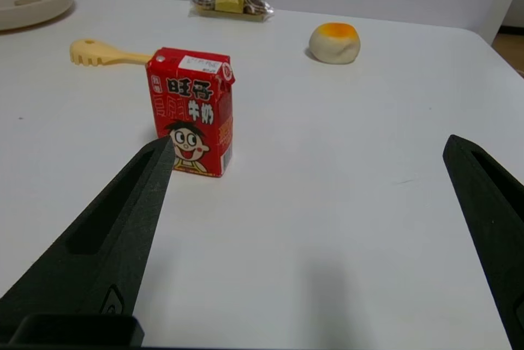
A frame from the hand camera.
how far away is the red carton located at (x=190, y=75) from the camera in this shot 22.1 cm
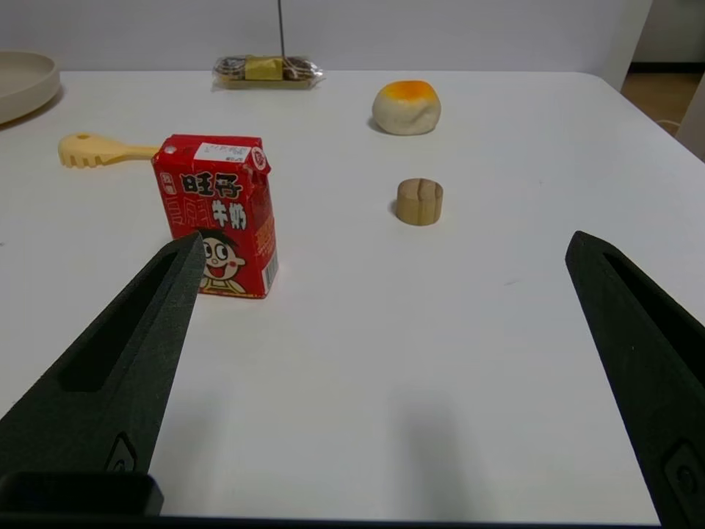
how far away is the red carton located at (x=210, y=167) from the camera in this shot 22.6 cm
